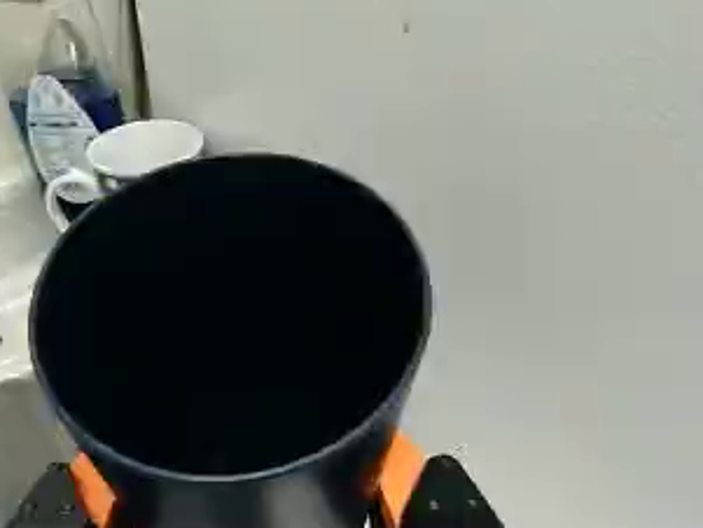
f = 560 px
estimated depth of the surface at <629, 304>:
222 millimeters
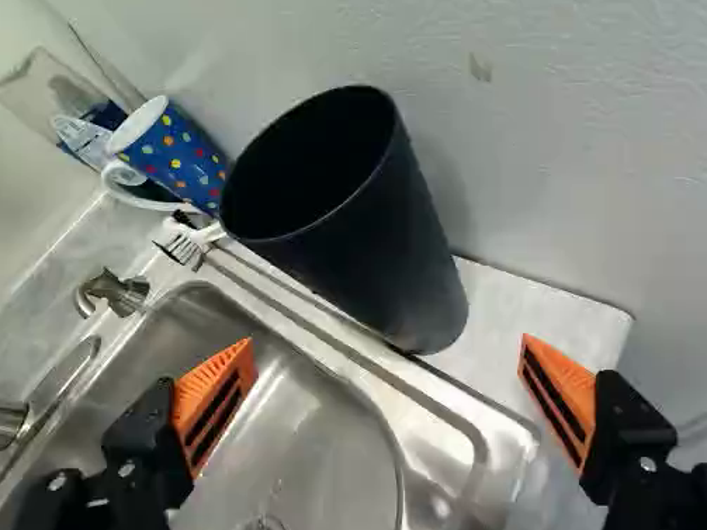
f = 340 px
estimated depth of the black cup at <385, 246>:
137 millimeters
